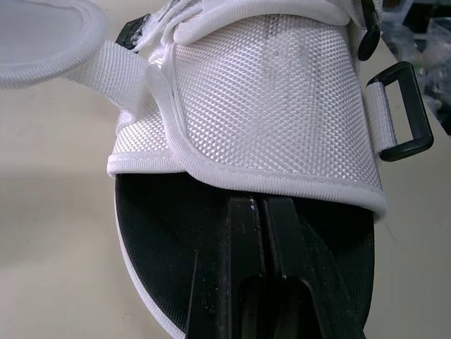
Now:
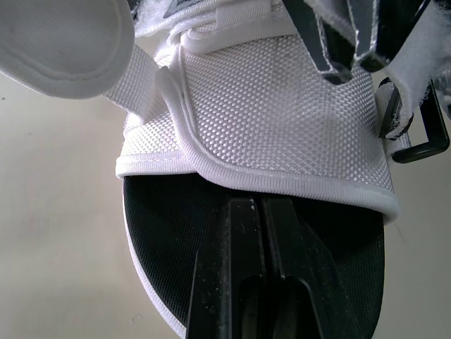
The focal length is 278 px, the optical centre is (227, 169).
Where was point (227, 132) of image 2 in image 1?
[216, 131]
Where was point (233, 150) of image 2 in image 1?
[222, 150]
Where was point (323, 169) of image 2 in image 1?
[311, 167]
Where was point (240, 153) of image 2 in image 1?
[229, 153]
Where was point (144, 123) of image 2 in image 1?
[135, 121]
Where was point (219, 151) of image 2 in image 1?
[208, 151]
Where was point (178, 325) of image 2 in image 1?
[168, 324]
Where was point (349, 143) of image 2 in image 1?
[337, 141]
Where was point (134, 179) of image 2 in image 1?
[125, 177]
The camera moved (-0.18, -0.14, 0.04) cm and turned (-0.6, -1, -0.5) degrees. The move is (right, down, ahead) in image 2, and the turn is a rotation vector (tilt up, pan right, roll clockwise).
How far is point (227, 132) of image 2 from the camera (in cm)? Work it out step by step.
Same point in image 1: (216, 131)
Lens distortion: small
With the camera's turn undone = (216, 131) rotated by (0.6, 1, 0.5) degrees = (221, 128)
Disparity in x = 221 - 227 = -6 px, too small to triangulate
Depth by eye ≈ 9.4 cm
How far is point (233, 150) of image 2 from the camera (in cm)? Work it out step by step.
Same point in image 1: (222, 150)
Lens distortion: small
With the camera's turn undone = (222, 150) rotated by (0.6, 1, 0.5) degrees = (227, 147)
Disparity in x = 227 - 233 = -6 px, too small to triangulate
Depth by eye ≈ 9.1 cm
